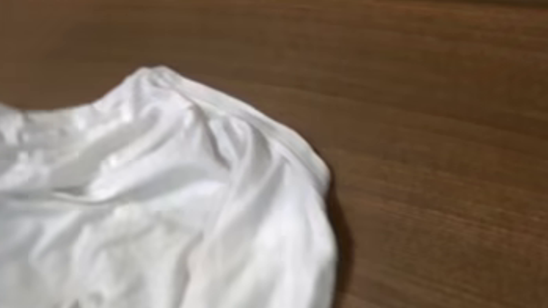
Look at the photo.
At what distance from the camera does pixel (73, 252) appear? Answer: 37.9 cm.
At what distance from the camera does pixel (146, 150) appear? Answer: 40.2 cm.
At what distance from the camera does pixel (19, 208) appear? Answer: 40.1 cm.
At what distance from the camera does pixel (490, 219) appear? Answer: 29.3 cm.
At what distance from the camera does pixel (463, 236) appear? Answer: 29.3 cm.
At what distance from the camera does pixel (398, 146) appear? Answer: 33.7 cm.
